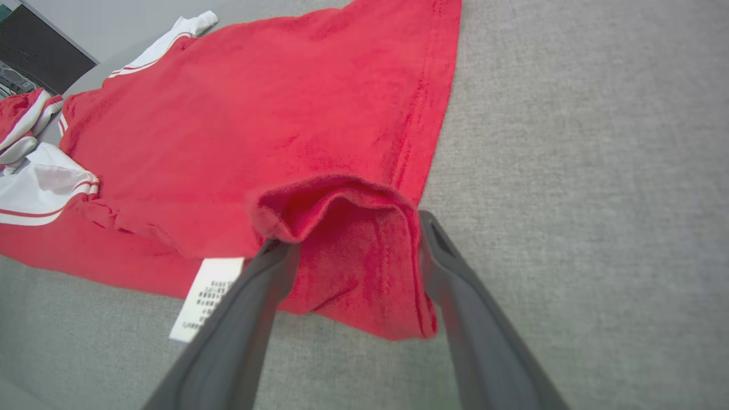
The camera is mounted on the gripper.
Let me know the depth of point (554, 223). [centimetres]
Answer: Maybe 10.5cm.
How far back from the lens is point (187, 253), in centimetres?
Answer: 14.4cm from the camera.
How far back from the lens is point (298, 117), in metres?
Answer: 0.167m.
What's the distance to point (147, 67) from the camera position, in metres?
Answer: Around 0.291m.
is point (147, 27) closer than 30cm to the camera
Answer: nope
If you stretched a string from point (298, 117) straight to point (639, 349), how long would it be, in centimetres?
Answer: Straight line: 18.0cm.
